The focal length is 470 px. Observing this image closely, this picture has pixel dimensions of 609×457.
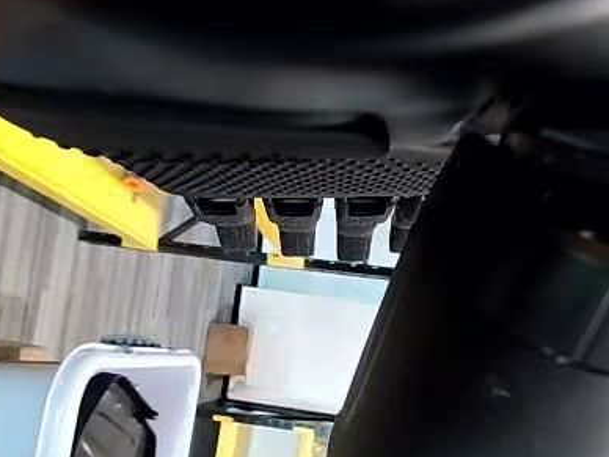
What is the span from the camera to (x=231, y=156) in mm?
77

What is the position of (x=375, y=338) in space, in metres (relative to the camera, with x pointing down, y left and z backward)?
(0.017, -0.011, -0.070)

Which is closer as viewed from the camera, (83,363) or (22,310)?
(83,363)

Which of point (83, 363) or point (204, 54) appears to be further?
point (83, 363)

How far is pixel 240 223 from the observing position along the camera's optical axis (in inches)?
5.78

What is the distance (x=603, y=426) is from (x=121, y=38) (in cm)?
7.2

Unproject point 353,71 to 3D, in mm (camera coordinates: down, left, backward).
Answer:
(-16, -6, -53)

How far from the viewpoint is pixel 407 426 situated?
2.47 inches

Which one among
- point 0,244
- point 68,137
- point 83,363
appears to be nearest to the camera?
point 68,137

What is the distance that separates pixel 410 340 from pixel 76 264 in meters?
1.290

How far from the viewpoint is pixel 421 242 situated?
63 mm

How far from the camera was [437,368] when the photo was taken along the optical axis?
60mm

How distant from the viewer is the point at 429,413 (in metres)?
0.061

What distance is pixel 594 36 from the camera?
0.046 m

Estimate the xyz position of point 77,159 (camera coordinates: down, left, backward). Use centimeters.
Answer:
(-11.6, 39.3, -88.7)

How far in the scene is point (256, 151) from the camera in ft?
0.229

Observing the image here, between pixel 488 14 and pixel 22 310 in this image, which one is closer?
pixel 488 14

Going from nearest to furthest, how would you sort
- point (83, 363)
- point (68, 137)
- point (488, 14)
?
point (488, 14) → point (68, 137) → point (83, 363)

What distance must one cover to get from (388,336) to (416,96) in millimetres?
33

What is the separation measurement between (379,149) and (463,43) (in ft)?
0.056

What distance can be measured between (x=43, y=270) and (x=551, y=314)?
1.220 meters

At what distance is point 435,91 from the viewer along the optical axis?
54 millimetres

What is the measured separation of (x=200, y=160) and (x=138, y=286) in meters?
1.525
